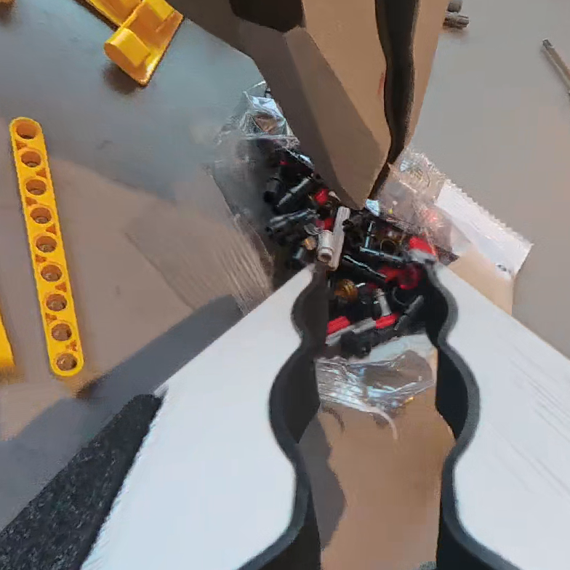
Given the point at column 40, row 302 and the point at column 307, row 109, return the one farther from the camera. The point at column 40, row 302.
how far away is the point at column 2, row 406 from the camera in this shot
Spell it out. One hundred sixty-one millimetres.
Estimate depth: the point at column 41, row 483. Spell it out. One hundred fifty-eight millimetres.
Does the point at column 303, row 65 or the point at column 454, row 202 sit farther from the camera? The point at column 454, row 202.
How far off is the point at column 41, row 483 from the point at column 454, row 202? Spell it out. One hundred fifty-six millimetres.
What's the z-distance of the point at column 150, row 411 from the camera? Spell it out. Ninety-four millimetres.
